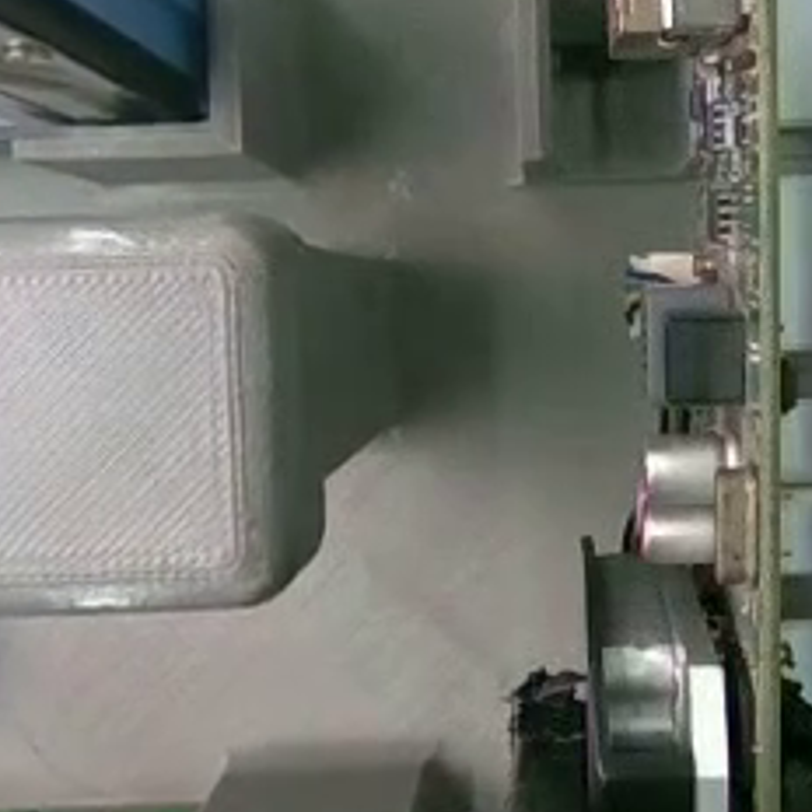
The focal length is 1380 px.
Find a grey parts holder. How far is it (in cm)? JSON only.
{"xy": [131, 397], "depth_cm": 9.8}
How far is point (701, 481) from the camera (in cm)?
13.7
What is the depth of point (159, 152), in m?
0.198
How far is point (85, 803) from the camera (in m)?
0.241
